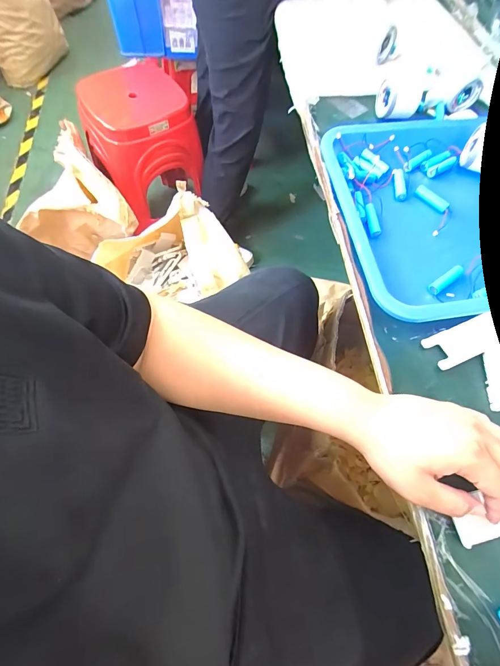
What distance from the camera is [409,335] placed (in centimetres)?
38.9

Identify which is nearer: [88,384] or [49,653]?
[49,653]

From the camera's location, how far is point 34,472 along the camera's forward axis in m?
0.185

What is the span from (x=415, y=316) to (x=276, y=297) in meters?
0.218

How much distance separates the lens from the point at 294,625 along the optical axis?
13.94 inches

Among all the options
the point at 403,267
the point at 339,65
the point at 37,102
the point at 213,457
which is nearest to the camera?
the point at 213,457

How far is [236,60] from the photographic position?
2.386ft

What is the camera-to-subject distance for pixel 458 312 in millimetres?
363

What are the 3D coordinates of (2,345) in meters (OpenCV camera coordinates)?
(-0.142, 0.007, 0.192)

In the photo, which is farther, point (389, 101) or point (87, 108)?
point (87, 108)

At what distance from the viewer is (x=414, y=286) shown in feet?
1.372

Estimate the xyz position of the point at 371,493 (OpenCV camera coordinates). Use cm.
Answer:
(27.6, 36.4, 75.9)

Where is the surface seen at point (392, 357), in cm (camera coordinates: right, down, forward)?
(16.3, 2.7, 38.2)

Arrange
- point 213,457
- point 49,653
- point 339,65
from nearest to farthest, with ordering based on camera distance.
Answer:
point 49,653
point 213,457
point 339,65

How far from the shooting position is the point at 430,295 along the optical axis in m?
0.407

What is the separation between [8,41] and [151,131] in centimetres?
132.7

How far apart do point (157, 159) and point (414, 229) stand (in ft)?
2.602

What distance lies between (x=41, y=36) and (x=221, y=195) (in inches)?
51.51

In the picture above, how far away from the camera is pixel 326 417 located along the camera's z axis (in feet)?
1.017

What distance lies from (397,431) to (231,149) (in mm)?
895

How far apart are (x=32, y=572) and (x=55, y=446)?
0.204ft

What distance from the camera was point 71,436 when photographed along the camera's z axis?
0.698 feet

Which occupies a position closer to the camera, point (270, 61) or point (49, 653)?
point (49, 653)
